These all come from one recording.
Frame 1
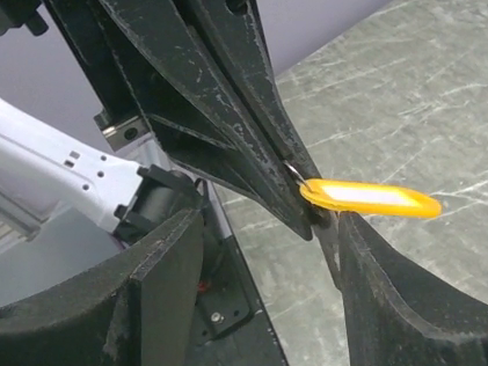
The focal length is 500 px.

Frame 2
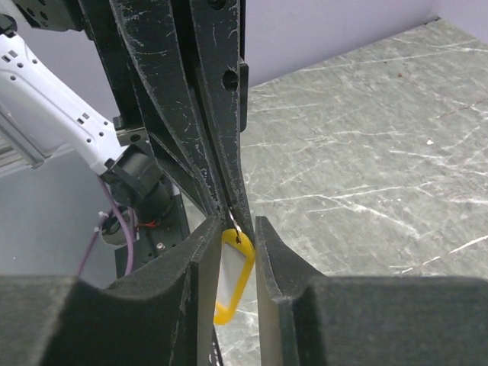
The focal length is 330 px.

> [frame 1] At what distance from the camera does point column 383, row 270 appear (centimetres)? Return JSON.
{"answer_cm": 9}
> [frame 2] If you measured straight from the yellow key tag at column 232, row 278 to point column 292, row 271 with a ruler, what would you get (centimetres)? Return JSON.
{"answer_cm": 7}
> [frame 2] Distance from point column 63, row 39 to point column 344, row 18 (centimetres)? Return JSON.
{"answer_cm": 60}
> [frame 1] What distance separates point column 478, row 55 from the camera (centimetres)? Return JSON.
{"answer_cm": 60}
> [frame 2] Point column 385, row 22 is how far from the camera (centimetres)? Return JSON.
{"answer_cm": 80}
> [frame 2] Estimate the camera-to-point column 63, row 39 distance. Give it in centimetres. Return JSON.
{"answer_cm": 61}
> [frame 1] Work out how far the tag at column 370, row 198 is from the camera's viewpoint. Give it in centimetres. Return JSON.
{"answer_cm": 15}
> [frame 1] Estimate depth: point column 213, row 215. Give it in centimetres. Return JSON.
{"answer_cm": 65}
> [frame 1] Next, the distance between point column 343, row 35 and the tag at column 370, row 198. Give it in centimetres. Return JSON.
{"answer_cm": 66}
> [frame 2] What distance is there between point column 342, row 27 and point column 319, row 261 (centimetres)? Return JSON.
{"answer_cm": 58}
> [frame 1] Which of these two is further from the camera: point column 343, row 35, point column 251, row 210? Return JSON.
{"answer": "point column 343, row 35"}
